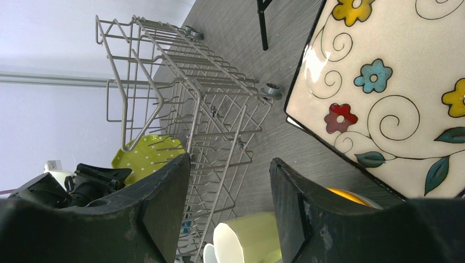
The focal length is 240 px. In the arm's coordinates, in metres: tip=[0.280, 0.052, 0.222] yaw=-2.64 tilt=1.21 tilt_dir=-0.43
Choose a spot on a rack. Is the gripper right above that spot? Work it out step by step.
Rack: pixel (196, 115)
Where the gripper would land: (375, 146)
Offset right in the image ≈ -0.136 m
Offset up in the image ≈ 0.032 m
Image right, in the arm's axes = (cos(yaw), sin(yaw)) = (cos(-2.64), sin(-2.64)) = (-0.877, -0.481)
Image up, in the arm's axes = (-sin(yaw), cos(yaw)) = (0.481, -0.877)
Move = offset right × image right + offset up × image up = -0.136 × (-0.877, -0.481) + 0.032 × (0.481, -0.877) = (0.135, 0.037) m
Goal = tip + move = (0.280, 0.052) + (0.135, 0.037) = (0.415, 0.089) m
Distance to move = √(0.135² + 0.037²) = 0.140 m
Lined up (within 0.02 m)? 0.140 ≥ 0.02, so no
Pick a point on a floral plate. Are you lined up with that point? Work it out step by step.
Floral plate: pixel (375, 101)
Where the gripper would land: (375, 146)
Offset right in the image ≈ -0.002 m
Offset up in the image ≈ 0.048 m
Image right, in the arm's axes = (cos(yaw), sin(yaw)) = (cos(-2.64), sin(-2.64)) = (-0.877, -0.481)
Image up, in the arm's axes = (-sin(yaw), cos(yaw)) = (0.481, -0.877)
Move = offset right × image right + offset up × image up = -0.002 × (-0.877, -0.481) + 0.048 × (0.481, -0.877) = (0.025, -0.041) m
Goal = tip + move = (0.280, 0.052) + (0.025, -0.041) = (0.305, 0.011) m
Distance to move = √(0.025² + (-0.041)²) = 0.048 m
Lined up (within 0.02 m)? 0.048 ≥ 0.02, so no
